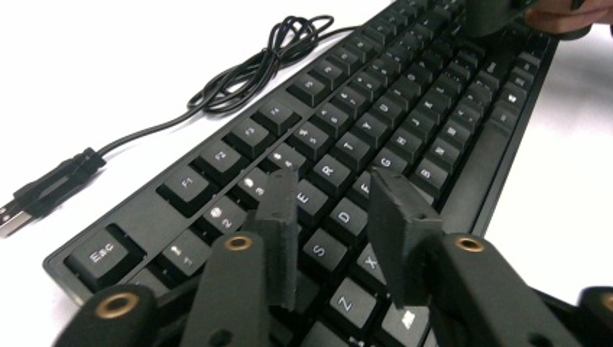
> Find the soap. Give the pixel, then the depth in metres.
I can't tell, because I don't see any soap.
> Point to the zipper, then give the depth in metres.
I can't spot any zipper.
